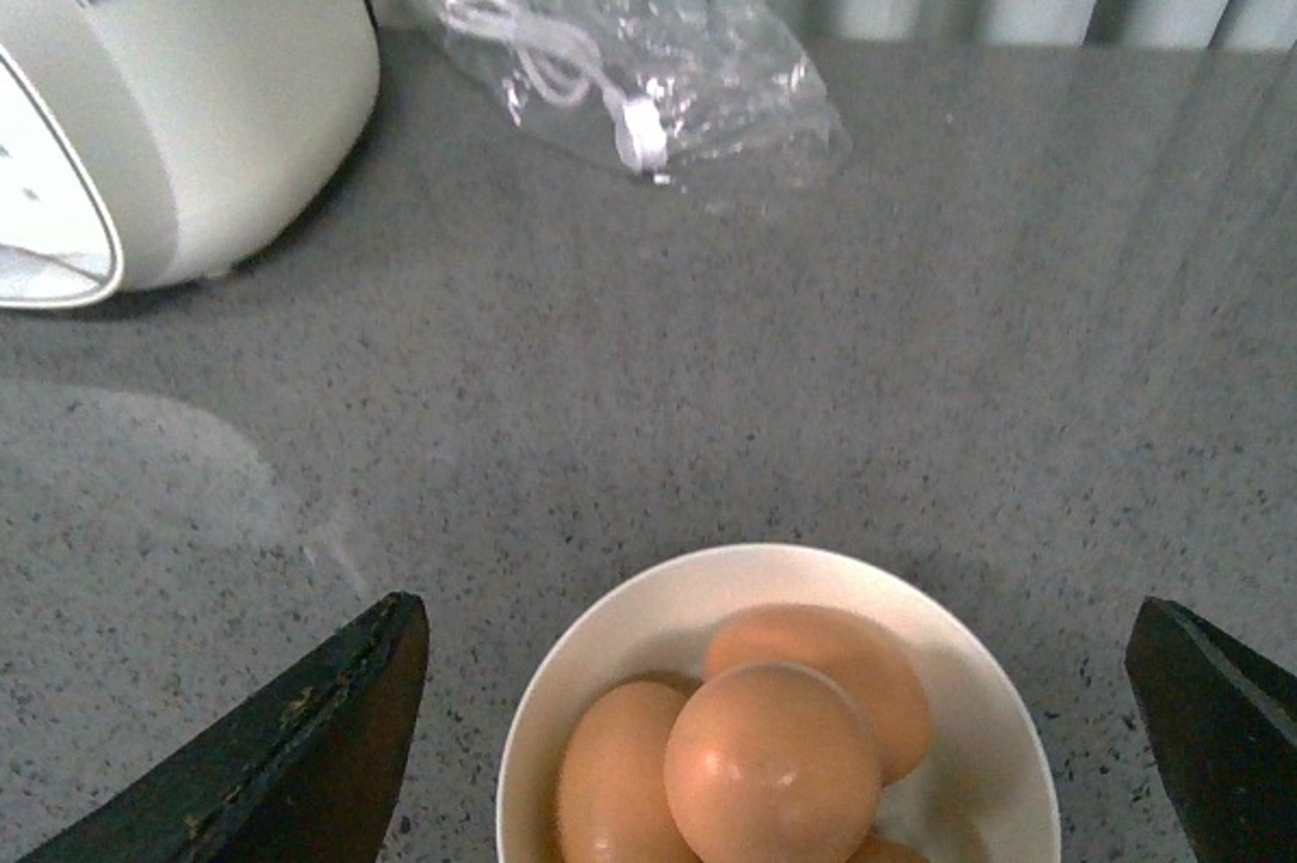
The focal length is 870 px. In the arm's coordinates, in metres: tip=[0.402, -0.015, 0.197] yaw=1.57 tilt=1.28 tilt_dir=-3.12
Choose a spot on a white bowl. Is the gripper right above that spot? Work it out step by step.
White bowl: at (977, 807)
Where the gripper would land: (762, 825)
Gap right in the image ≈ 0.049 m
Gap up in the image ≈ 0.019 m
Image right, in the arm's axes = (cos(yaw), sin(yaw)) = (cos(1.57), sin(1.57)) = (0.001, 1.000)
Image up, in the arm's axes = (-sin(yaw), cos(yaw)) = (-1.000, 0.001)
Move = gap right × image right + gap up × image up = 0.049 × (0.001, 1.000) + 0.019 × (-1.000, 0.001) = (-0.019, 0.049) m
New position = tip + move = (0.402, -0.015) + (-0.019, 0.049) = (0.383, 0.034) m
Length of the move = √((-0.019)² + 0.049²) = 0.053 m
Lined up (within 0.02 m)? 0.053 ≥ 0.02, so no
